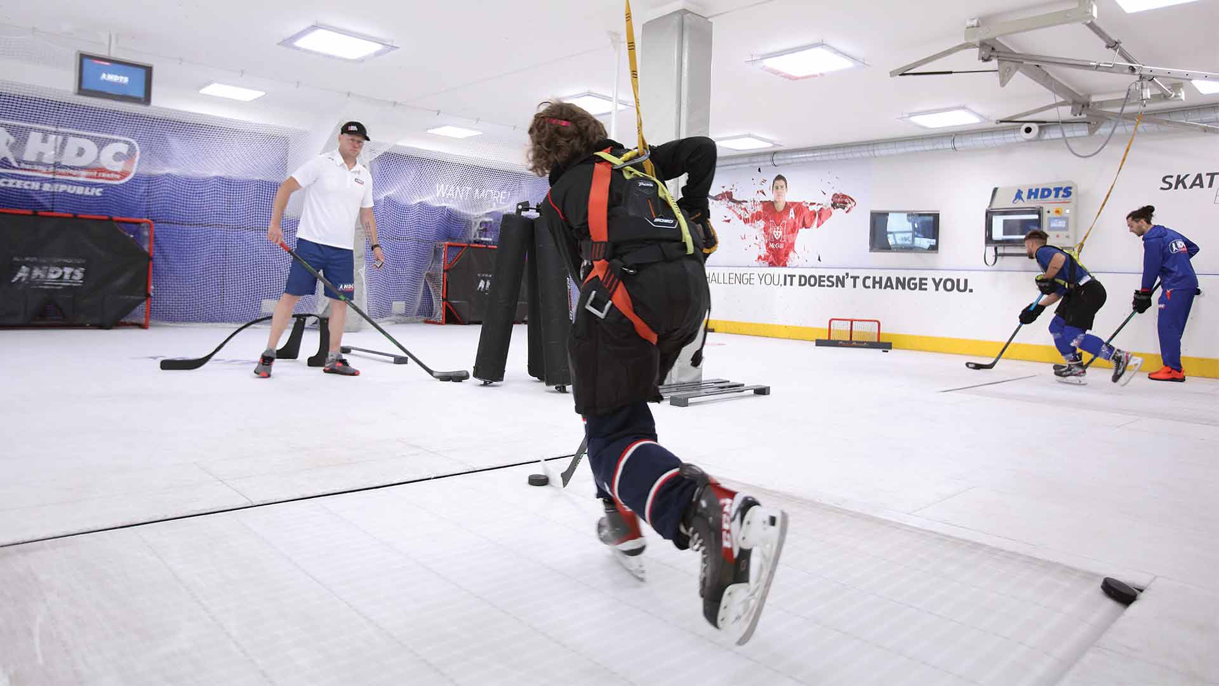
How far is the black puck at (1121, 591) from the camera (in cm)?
186.9
